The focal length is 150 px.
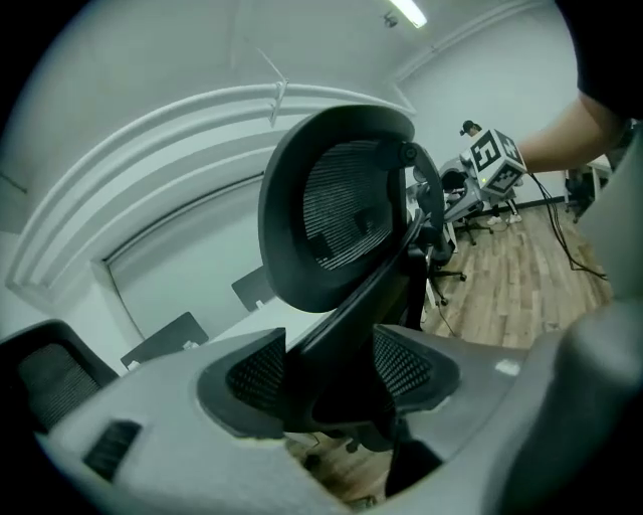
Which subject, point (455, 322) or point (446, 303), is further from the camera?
point (446, 303)

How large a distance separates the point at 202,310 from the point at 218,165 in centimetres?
118.2

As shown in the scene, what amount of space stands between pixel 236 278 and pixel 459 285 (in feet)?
6.66

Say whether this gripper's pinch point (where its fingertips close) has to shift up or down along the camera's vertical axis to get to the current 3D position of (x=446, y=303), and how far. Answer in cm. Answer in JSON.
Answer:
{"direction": "down", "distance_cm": 34.3}

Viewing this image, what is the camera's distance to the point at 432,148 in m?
1.93

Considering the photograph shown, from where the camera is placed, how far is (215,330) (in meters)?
1.06

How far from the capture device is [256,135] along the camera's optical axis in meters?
0.98

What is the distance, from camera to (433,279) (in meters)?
1.27

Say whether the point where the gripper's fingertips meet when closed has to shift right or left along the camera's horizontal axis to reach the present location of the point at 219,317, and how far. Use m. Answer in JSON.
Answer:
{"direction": "left", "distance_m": 0.891}

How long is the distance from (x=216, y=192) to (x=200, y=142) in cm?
43.3

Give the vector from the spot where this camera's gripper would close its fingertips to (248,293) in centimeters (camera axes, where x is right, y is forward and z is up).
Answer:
(-51.3, 83.3, -19.4)

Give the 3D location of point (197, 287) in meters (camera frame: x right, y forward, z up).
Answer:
(-1.032, 1.016, -0.251)

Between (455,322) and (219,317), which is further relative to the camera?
(219,317)

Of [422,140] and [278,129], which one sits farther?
[422,140]

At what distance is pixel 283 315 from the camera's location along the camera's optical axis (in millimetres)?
759

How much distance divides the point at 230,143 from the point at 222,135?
9.1 centimetres

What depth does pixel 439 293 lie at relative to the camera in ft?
3.69

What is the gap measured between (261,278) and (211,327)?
2.281 ft

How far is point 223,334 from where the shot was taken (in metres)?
0.84

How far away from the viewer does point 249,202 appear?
4.081 ft

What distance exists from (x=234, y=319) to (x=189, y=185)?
1.15 metres

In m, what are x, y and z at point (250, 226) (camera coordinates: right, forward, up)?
(-0.646, 1.249, 0.262)

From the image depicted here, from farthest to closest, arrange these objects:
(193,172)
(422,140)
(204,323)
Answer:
(422,140) → (204,323) → (193,172)

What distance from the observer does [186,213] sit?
0.98 m

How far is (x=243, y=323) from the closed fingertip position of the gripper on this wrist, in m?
1.00

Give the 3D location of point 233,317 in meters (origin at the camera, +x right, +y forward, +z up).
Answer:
(-0.777, 1.143, -0.525)

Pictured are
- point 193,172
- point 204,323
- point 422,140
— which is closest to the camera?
point 193,172
